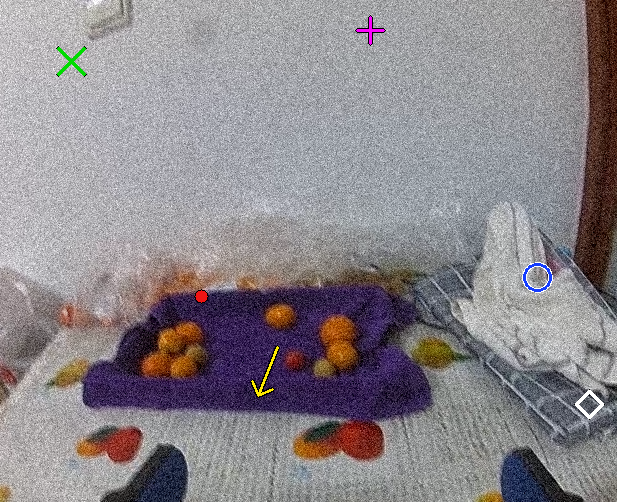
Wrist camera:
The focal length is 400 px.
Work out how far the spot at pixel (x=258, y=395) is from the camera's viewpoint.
37.5 cm
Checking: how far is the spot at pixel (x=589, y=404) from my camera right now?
29.2 cm
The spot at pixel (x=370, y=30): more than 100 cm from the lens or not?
no
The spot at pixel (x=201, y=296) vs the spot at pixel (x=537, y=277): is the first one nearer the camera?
no
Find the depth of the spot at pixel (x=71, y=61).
57.0 cm
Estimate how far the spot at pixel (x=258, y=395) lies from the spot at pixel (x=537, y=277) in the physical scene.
32.8 cm
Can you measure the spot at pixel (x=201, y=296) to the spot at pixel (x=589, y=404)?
52.1 cm
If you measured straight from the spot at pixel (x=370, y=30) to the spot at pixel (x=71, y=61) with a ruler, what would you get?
50.9 cm
